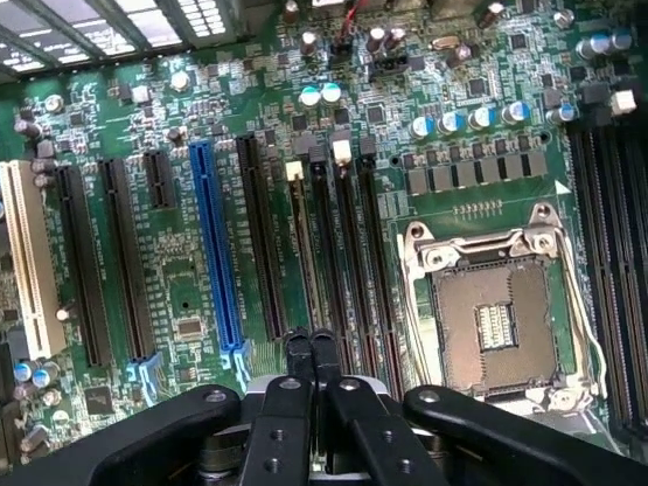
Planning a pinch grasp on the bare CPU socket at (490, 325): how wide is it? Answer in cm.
around 4.7 cm
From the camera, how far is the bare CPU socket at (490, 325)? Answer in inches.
around 8.0 in
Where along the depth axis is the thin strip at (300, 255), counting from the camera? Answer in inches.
around 8.0 in
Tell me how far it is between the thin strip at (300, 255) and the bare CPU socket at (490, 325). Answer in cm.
around 9.0 cm
